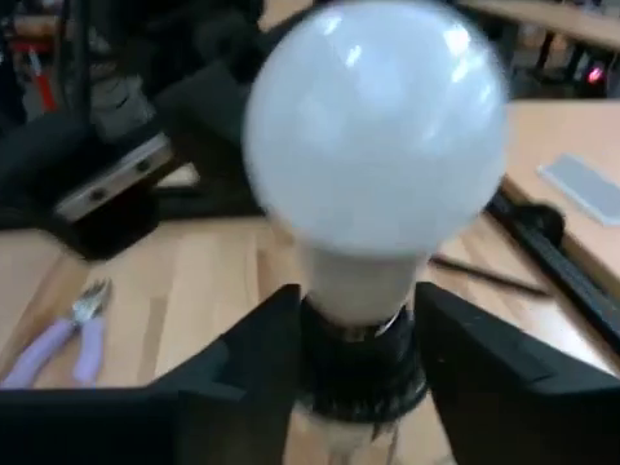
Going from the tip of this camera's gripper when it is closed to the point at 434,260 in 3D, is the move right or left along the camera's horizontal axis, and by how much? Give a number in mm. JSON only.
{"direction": "right", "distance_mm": 133}

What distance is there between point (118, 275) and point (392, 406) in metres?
0.41

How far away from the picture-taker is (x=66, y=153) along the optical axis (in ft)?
0.48

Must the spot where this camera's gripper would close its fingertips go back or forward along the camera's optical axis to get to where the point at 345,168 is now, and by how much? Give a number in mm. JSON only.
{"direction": "back", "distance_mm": 36}

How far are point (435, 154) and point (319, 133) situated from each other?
21 mm

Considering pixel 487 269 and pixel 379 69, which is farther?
pixel 487 269

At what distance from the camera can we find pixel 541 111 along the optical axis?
3.131ft

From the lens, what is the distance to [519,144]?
2.578 feet

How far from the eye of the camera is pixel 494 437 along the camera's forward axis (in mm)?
68

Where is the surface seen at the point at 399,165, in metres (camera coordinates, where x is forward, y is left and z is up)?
(0.072, -0.016, 0.012)

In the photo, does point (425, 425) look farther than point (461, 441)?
Yes

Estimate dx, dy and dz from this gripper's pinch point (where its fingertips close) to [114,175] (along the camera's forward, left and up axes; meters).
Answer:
(0.054, 0.090, 0.040)

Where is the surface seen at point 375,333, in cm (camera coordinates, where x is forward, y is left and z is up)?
(11.5, -1.8, -2.8)

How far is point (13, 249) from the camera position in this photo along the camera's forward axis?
19.68 inches

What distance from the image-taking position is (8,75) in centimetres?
175.1

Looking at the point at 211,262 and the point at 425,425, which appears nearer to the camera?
the point at 425,425

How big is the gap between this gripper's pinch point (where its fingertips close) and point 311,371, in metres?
0.03

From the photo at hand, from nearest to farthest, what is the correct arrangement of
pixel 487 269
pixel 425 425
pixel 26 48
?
pixel 425 425, pixel 487 269, pixel 26 48

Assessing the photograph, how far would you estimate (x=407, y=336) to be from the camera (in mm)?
121

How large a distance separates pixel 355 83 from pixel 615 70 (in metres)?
2.87

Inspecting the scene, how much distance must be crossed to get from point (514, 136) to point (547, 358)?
86.5cm

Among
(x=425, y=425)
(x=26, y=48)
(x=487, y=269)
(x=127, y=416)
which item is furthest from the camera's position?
(x=26, y=48)

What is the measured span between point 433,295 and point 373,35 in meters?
0.06

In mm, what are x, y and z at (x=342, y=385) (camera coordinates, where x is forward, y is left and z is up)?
(118, -9, -43)

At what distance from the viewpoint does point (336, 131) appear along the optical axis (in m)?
0.07

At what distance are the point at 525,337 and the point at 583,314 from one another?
435 mm

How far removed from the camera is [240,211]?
0.56m
